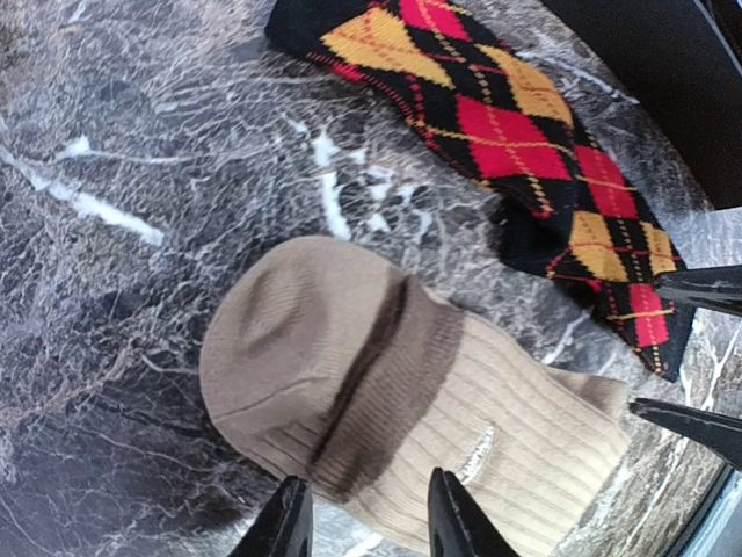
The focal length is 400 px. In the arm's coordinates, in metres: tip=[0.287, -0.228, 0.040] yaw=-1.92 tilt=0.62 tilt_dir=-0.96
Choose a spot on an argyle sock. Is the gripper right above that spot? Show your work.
Argyle sock: pixel (493, 116)
Going straight down, the gripper lands at: (363, 484)
Offset right in the image ≈ 0.061 m
Offset up in the image ≈ 0.119 m
Image right, in the arm's axes = (cos(yaw), sin(yaw)) = (cos(-1.92), sin(-1.92)) = (-0.342, -0.940)
Image up, in the arm's axes = (-sin(yaw), cos(yaw)) = (0.940, -0.342)
Move = offset right × image right + offset up × image up = 0.061 × (-0.342, -0.940) + 0.119 × (0.940, -0.342) = (0.091, -0.098) m
Target = tip + move = (0.287, -0.228) + (0.091, -0.098) = (0.378, -0.326) m
Distance to move = √(0.091² + (-0.098)²) = 0.134 m
Lined up (within 0.02 m)? 0.134 ≥ 0.02, so no
